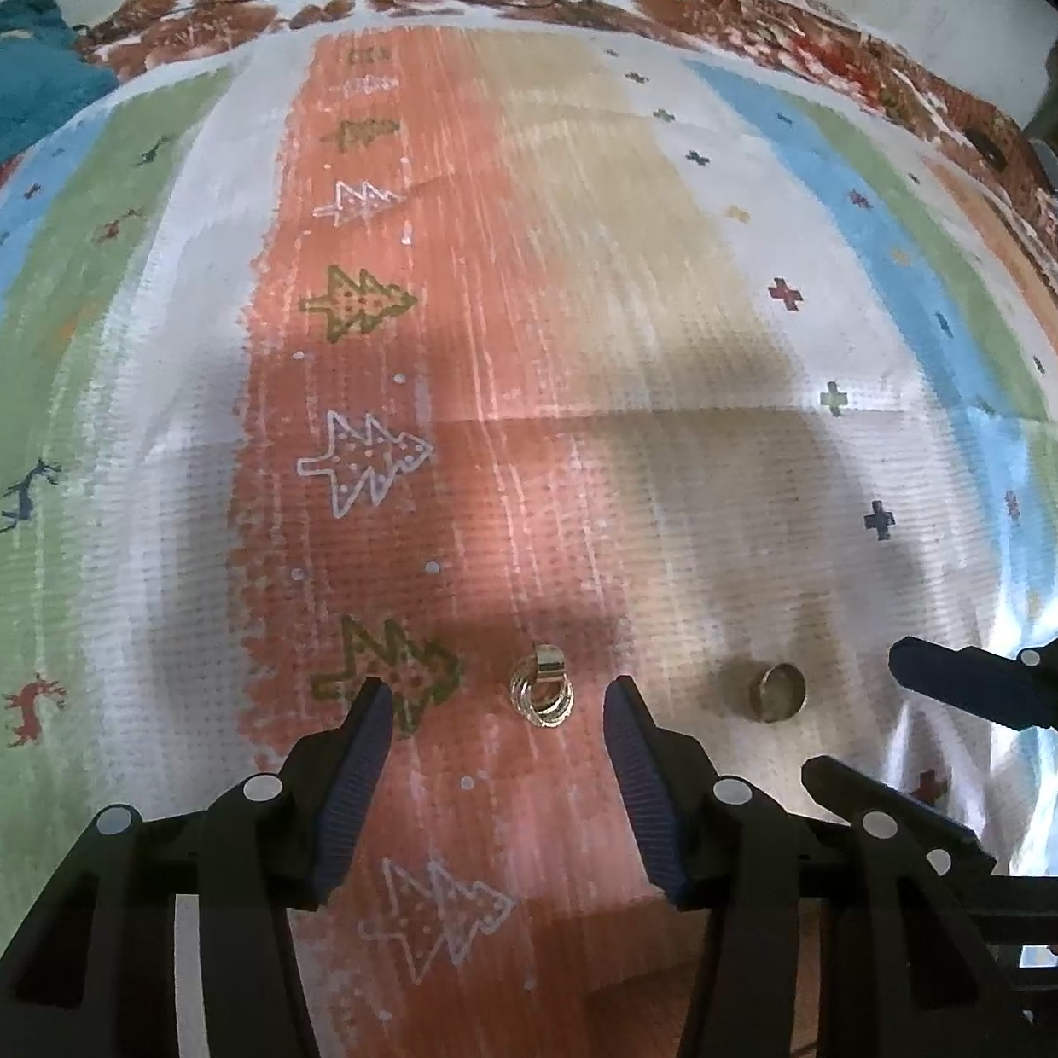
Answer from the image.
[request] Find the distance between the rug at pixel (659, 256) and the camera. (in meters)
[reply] 0.195
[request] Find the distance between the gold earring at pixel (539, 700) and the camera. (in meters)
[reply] 0.143
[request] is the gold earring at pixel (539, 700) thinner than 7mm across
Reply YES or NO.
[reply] NO
